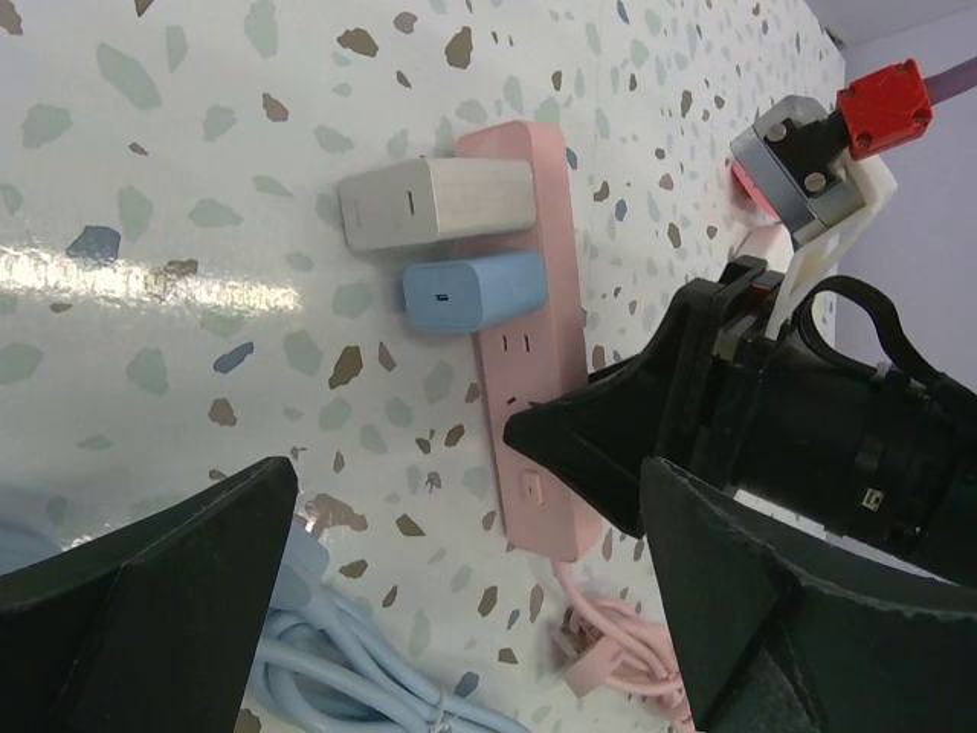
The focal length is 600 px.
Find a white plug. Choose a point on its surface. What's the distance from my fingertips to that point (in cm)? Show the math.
Where the fingertips would meet: pixel (465, 470), depth ≈ 14.8 cm
White plug: pixel (412, 202), depth ≈ 20.5 cm
Ahead = object depth − fingertip depth = 20.5 − 14.8 = 5.7 cm
Right of the fingertips ≈ -2.1 cm
Down from the fingertips ≈ -8.3 cm
Straight-line distance = √(ahead² + right² + down²) = √(5.7² + (-2.1)² + (-8.3)²) = 10.3 cm
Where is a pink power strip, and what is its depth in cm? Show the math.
Position in the image: (535, 355)
Edge pixels: (480, 347), (583, 337)
Size in pixels = √((583 − 480)² + (347 − 337)²) = 103 px
Physical size ≈ 4.9 cm
Depth = focal length × physical size ÷ size in pixels = 600 × 4.9 ÷ 103 = 28.5 cm
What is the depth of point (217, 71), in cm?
20.4
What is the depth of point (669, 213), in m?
0.427
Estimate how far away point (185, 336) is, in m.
0.199
